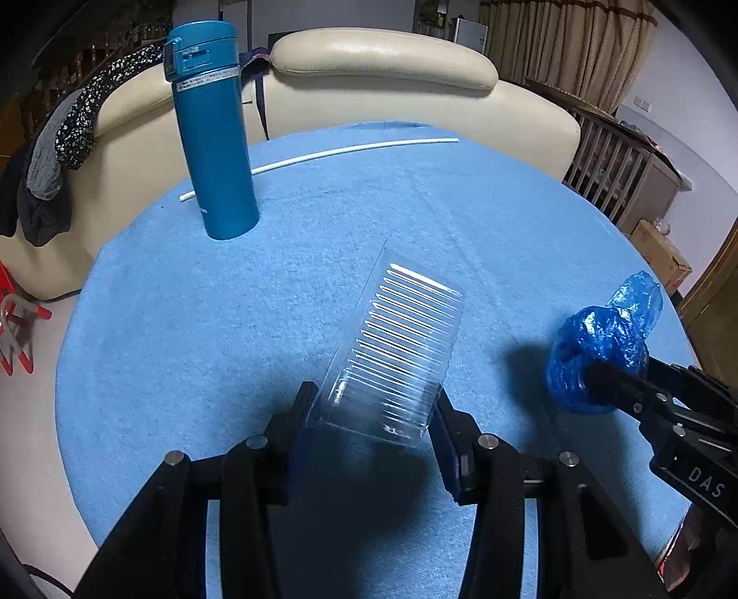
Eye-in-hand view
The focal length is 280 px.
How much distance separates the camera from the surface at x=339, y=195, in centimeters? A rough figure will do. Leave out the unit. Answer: 31
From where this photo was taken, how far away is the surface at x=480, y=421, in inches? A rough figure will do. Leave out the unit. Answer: 6
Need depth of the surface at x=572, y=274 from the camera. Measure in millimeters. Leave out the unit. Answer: 262
